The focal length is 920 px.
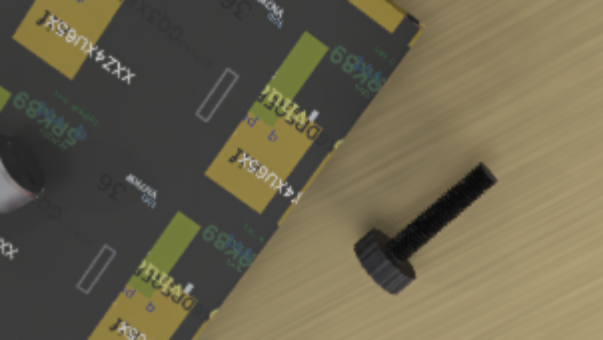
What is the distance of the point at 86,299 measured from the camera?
270 millimetres

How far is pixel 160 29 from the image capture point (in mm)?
250

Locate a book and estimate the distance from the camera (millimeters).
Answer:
[122,107], 256 millimeters

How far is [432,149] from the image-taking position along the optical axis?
0.26m

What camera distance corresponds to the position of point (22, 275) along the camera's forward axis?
0.27 meters

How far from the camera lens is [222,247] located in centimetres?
26.0

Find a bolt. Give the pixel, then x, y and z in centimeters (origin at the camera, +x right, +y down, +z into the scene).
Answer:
(396, 249), at (2.7, 2.2, 26.0)

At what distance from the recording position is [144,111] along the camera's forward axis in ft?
0.84

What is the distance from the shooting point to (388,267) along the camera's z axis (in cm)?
25.4
